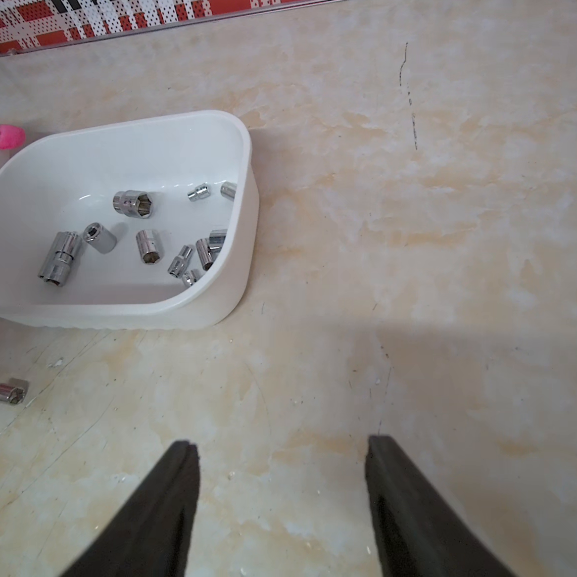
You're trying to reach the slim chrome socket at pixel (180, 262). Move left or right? left
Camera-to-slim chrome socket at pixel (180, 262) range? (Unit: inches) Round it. 11 in
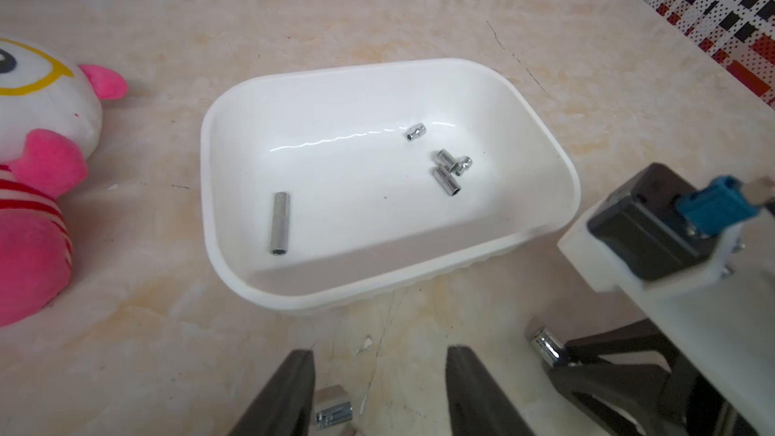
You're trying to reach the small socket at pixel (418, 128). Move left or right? right
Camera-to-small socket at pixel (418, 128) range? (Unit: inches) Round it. 12 in
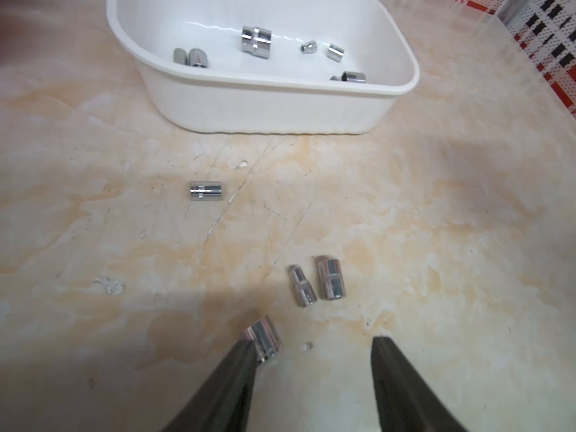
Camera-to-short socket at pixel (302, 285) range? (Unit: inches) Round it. 7 in
